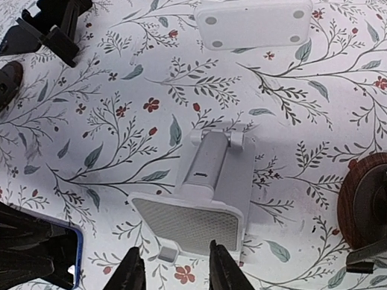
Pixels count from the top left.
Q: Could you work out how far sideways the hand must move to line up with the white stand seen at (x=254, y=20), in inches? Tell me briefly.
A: 2.9 inches to the right, roughly.
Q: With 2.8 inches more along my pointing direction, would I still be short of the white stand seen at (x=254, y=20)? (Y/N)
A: Y
